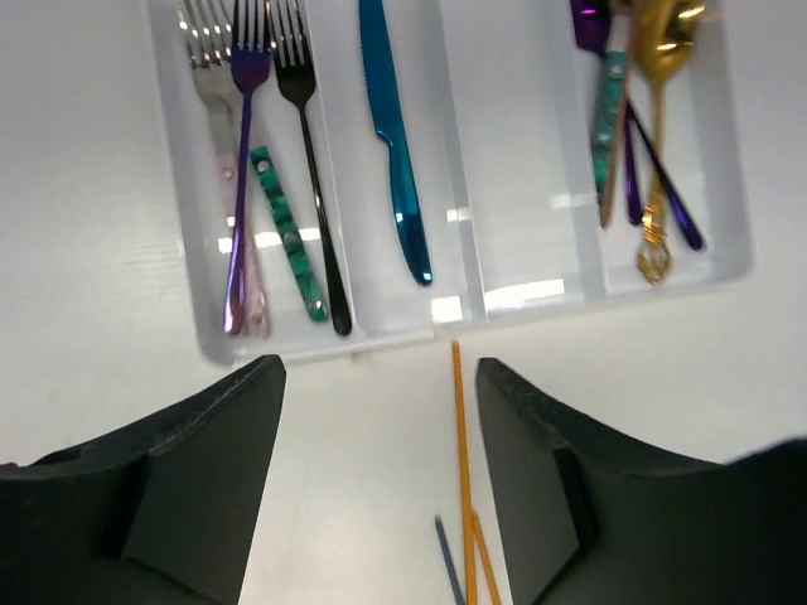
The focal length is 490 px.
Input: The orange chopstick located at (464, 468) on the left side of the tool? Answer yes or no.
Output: No
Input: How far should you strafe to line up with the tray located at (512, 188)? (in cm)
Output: right by 8.1
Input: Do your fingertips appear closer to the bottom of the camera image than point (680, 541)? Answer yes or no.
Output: No
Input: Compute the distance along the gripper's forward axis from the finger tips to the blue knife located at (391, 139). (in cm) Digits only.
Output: 20.6
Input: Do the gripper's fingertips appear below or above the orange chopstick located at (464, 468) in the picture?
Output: Above
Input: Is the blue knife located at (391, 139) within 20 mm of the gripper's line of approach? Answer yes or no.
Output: No
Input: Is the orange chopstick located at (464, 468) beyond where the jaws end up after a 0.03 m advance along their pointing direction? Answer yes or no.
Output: Yes
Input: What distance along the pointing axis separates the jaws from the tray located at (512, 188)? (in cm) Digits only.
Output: 19.3
